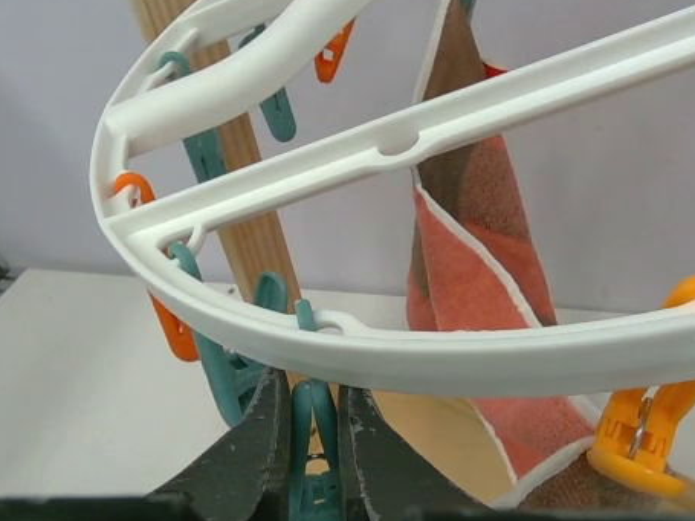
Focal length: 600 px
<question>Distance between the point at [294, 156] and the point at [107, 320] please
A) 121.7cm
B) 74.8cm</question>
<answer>B)</answer>
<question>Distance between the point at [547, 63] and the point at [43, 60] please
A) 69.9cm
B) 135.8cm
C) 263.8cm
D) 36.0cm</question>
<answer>A)</answer>
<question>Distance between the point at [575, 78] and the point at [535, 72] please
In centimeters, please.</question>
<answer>1.0cm</answer>
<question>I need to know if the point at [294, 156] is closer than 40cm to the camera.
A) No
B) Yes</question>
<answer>B)</answer>
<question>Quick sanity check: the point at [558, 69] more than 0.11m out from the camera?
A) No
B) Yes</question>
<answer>B)</answer>
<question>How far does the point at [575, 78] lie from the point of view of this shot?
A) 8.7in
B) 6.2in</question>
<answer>B)</answer>
